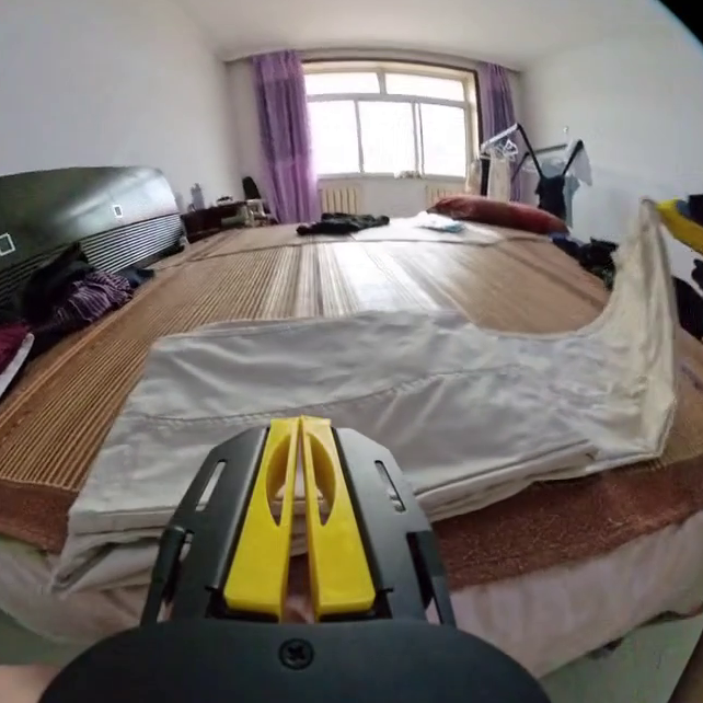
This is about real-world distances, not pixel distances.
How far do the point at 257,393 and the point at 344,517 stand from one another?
261 mm

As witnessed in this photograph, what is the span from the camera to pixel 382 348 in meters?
0.379

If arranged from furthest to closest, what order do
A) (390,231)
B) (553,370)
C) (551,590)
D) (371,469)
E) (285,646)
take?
(390,231) > (553,370) > (551,590) > (371,469) > (285,646)

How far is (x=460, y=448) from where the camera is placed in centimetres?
24.7

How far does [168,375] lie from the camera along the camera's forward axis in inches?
13.43

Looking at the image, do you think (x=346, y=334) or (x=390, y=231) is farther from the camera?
(x=390, y=231)

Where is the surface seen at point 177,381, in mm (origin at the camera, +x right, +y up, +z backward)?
(-205, -29, -331)

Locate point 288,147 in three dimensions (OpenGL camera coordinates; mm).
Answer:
(-753, 2965, -3986)

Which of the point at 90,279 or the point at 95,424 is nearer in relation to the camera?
the point at 95,424

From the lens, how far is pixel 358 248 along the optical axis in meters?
1.125

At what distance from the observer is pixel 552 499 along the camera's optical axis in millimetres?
230

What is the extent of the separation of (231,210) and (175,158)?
0.897m

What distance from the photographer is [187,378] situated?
338mm

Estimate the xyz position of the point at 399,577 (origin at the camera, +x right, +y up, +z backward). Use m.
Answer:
(0.013, -0.051, -0.059)

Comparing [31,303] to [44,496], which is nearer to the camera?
[44,496]

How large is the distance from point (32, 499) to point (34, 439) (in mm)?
136

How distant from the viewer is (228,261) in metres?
1.079

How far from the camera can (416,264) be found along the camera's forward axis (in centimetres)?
91.7

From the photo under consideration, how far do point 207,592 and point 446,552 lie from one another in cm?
20.4

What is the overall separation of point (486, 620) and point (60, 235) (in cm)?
175.6

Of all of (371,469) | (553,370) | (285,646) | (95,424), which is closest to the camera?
(285,646)

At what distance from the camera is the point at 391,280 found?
76.9 cm

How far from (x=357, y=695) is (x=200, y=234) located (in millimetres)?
2727
